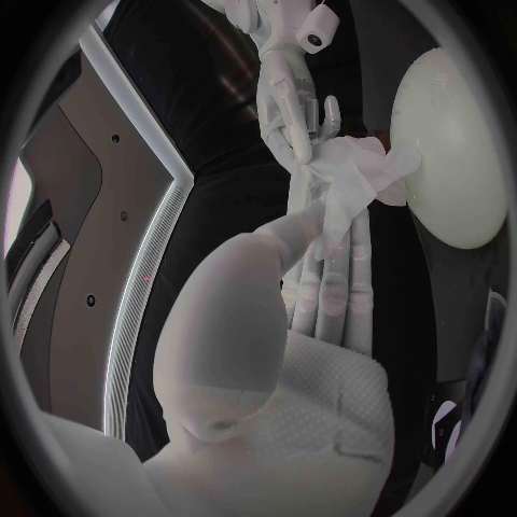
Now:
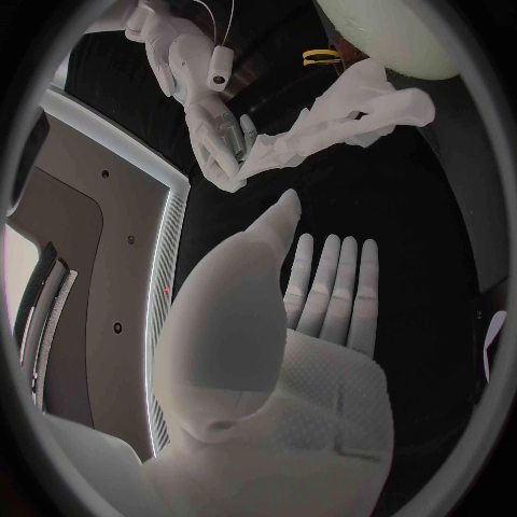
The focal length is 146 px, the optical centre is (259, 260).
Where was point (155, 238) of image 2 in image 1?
[148, 223]
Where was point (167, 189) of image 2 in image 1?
[171, 178]
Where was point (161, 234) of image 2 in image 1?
[154, 221]
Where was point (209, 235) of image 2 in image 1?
[203, 243]
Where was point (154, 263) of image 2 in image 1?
[141, 248]
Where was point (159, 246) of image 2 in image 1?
[150, 233]
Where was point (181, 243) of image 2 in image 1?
[172, 238]
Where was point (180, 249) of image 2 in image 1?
[169, 243]
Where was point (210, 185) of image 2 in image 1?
[214, 194]
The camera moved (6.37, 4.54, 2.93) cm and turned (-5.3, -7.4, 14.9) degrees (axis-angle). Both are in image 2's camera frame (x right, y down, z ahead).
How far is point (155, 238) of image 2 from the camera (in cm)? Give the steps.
Same point in image 1: (148, 223)
Lens distortion: too large to triangulate
Estimated depth ~ 117.3 cm
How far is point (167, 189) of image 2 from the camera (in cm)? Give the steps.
Same point in image 1: (171, 178)
Lens distortion: too large to triangulate
Estimated depth ~ 124.6 cm
